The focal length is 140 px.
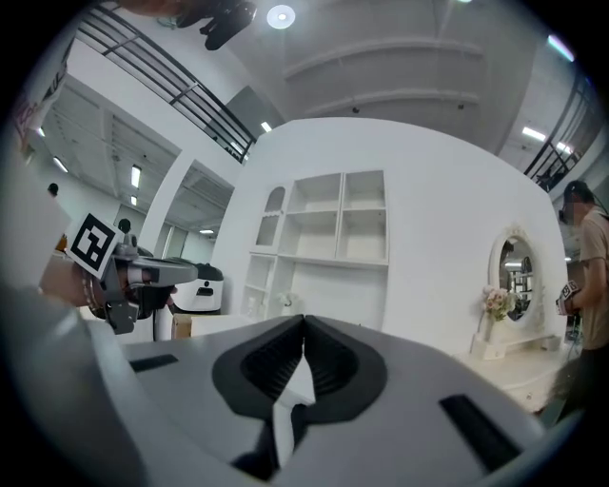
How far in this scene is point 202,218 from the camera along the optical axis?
13.505 ft

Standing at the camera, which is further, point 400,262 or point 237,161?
point 237,161

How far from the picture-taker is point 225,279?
1.514 meters

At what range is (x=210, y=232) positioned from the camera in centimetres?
506.6

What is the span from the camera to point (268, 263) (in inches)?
49.79

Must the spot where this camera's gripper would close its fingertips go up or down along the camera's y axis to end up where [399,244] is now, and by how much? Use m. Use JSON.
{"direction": "up", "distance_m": 0.051}

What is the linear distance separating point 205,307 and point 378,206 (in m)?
1.699

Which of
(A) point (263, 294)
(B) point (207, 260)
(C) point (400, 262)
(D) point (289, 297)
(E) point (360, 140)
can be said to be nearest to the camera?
(C) point (400, 262)

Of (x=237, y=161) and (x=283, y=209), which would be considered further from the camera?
(x=237, y=161)

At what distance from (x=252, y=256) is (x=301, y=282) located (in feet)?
1.424

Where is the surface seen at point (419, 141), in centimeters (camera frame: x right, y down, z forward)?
(110.1, -100.9, 99.9)

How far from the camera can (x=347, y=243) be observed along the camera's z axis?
1008mm

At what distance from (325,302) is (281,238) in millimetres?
561

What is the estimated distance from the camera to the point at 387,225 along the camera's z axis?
70.3cm

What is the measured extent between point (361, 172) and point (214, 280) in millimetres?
1510

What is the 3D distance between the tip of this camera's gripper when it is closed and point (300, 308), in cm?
103.7

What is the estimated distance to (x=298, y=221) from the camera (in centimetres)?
115.2

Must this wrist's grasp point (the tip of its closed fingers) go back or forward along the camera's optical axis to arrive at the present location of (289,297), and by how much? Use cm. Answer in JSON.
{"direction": "forward", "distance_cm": 76.6}

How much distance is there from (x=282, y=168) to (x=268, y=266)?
4.036 ft

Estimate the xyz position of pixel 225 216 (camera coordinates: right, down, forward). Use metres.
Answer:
(-1.217, -0.423, 1.965)

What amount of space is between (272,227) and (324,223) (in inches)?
15.91

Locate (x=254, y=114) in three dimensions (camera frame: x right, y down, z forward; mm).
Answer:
(-1432, -3609, 3041)

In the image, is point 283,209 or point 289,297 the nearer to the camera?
point 289,297

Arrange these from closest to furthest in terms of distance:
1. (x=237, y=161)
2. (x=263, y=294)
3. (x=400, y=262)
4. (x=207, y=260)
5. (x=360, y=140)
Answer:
(x=400, y=262) < (x=263, y=294) < (x=360, y=140) < (x=237, y=161) < (x=207, y=260)

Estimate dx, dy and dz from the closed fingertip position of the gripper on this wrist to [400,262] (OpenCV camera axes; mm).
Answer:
(556, 49, 643)

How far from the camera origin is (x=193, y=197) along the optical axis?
9.021ft

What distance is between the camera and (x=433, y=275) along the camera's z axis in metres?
0.695
